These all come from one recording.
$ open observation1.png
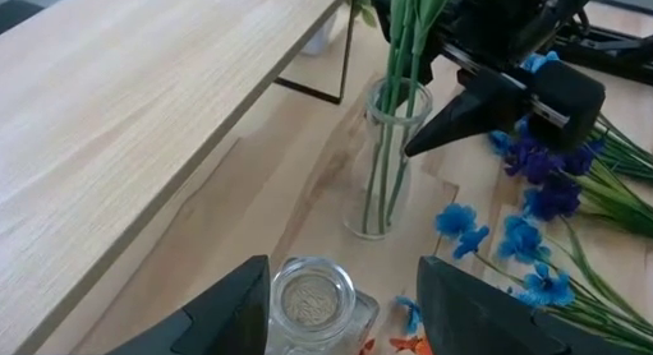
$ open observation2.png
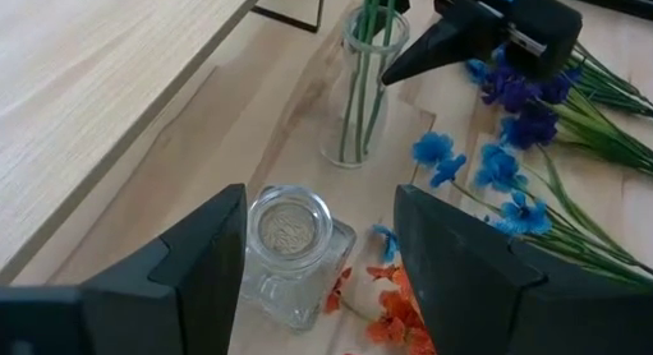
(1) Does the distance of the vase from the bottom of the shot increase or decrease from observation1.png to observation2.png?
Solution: increase
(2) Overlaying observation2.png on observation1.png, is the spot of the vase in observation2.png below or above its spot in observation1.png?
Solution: above
